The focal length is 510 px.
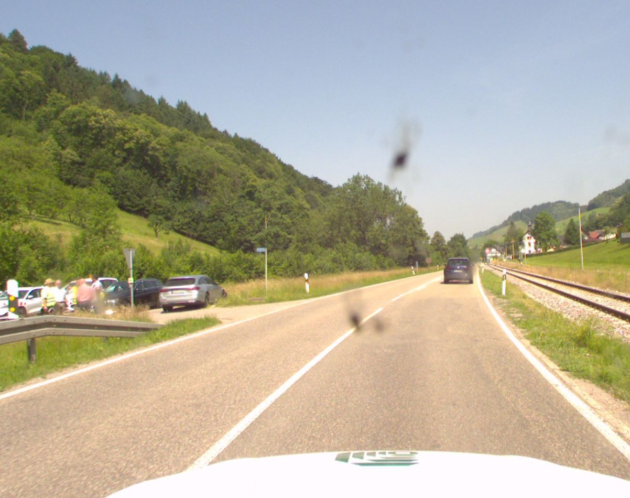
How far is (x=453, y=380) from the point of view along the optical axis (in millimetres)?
6421

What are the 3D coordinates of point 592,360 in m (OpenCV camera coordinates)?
(4.10, 1.62, 7.05)

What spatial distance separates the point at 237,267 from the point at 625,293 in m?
40.2

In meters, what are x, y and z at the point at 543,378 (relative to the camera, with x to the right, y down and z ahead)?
(3.00, 1.67, 6.35)

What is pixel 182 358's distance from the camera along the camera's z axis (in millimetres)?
8796

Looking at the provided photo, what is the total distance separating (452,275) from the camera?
29.7 meters

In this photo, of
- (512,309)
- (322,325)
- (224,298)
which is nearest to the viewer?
(322,325)

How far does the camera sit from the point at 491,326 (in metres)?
11.4

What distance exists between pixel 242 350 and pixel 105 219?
53.7 m

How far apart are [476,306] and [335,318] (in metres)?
5.02

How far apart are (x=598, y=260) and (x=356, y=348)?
7328 centimetres

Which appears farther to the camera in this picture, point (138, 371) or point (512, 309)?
point (512, 309)

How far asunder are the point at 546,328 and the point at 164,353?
7619 millimetres

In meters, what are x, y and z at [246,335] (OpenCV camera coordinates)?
(-1.48, 1.90, 11.53)

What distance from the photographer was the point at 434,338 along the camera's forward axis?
10179mm

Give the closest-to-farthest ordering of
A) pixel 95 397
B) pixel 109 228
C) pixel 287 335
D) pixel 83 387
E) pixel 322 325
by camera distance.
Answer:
pixel 95 397, pixel 83 387, pixel 287 335, pixel 322 325, pixel 109 228

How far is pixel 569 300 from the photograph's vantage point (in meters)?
18.6

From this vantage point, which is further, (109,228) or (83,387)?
(109,228)

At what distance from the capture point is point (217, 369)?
7789 millimetres

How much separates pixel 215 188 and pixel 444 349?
2752 inches

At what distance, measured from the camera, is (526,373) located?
659 centimetres

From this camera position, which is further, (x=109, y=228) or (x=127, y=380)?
(x=109, y=228)

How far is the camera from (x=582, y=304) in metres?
16.9
